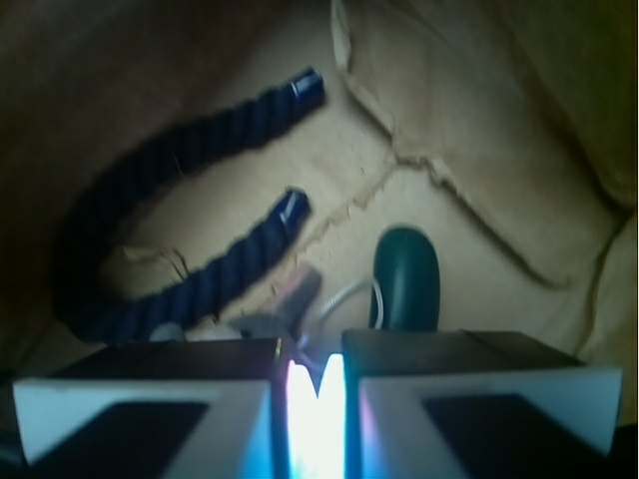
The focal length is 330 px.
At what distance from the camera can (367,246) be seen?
0.447 feet

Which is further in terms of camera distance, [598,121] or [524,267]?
[524,267]

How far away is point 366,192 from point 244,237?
0.054 meters

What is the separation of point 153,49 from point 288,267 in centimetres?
9.6

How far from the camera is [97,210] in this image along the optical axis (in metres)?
0.125

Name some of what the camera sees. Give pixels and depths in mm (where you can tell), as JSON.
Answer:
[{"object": "dark navy rope", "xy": [84, 241]}, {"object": "plastic pickle", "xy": [407, 279], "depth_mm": 116}]

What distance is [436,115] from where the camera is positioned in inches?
5.32

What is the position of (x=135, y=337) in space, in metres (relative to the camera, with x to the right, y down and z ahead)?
(-0.062, 0.035, 0.119)

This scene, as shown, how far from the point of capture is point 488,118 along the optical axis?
13.3 cm

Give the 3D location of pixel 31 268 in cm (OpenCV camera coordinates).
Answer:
(-10.8, 1.0, 12.3)

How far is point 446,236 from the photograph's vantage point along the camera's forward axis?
132 millimetres

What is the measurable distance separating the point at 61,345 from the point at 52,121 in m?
0.098

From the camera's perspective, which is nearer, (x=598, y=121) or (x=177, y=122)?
(x=598, y=121)

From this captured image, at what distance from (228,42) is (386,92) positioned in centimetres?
6.9

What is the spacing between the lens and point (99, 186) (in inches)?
4.95

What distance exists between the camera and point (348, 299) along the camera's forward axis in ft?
0.443

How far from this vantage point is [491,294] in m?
0.129
